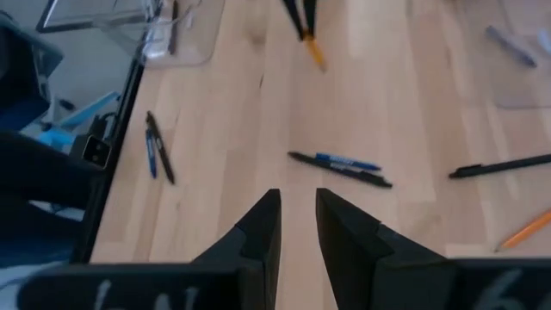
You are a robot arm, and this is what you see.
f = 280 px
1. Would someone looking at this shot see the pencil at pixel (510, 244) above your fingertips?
No.
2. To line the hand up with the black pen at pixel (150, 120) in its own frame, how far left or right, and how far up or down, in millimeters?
Left: 219mm, down: 56mm.
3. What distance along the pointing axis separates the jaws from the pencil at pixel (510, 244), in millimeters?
Around 162mm.
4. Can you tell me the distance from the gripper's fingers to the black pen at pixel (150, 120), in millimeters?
Around 425mm.
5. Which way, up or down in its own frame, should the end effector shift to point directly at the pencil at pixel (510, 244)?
Down.
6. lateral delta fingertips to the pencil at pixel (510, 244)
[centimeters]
Right: 25.4cm.
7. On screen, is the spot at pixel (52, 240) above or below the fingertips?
Below.
